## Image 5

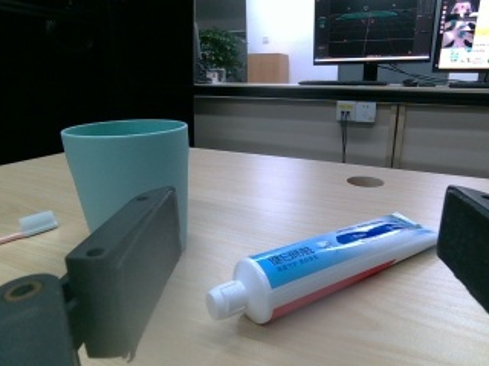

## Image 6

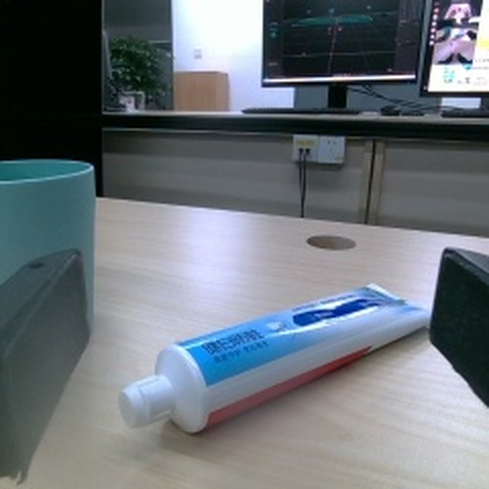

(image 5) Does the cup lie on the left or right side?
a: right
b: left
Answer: b
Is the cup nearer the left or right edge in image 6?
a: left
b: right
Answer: a
